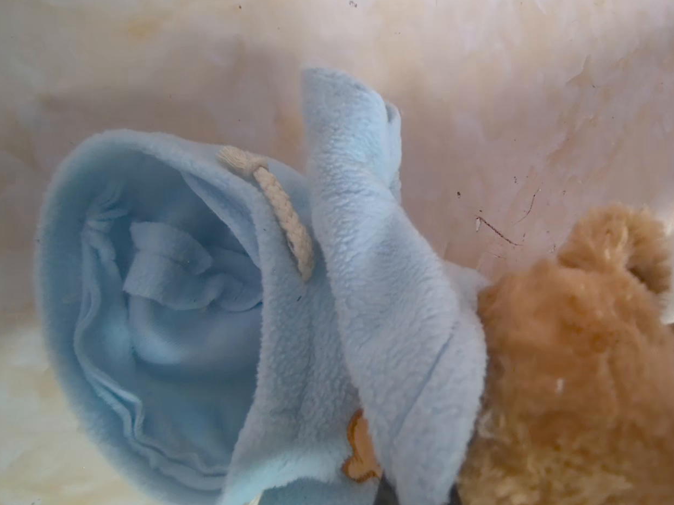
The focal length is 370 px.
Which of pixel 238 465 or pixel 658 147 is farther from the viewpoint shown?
pixel 658 147

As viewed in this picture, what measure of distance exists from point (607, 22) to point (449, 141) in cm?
14.4

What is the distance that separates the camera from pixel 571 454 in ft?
0.241

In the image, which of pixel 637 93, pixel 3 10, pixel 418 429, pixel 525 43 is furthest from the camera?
pixel 637 93

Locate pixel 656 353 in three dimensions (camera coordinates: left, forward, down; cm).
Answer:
(-7.9, 7.6, 2.4)

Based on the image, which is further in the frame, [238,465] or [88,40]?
[88,40]

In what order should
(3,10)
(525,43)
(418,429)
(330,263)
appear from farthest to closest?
(525,43) → (3,10) → (330,263) → (418,429)

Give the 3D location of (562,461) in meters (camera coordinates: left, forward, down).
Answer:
(-0.051, 0.074, 0.045)

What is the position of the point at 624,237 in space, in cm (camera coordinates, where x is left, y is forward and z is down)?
(-9.2, 10.1, -0.5)

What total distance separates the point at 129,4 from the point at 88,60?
0.078ft

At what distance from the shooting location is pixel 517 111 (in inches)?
7.80

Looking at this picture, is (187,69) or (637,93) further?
(637,93)

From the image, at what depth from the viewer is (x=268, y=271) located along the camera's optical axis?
0.101m

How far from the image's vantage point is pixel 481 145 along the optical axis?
195 millimetres

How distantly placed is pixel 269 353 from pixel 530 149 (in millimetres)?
190

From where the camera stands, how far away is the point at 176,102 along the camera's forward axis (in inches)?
6.22

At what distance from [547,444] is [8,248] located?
7.11 inches

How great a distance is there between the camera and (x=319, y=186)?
0.323 feet

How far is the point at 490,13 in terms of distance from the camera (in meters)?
0.186

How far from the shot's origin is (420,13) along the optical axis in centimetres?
17.7

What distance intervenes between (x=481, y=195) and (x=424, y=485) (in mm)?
165

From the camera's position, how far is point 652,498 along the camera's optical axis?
6.8 centimetres
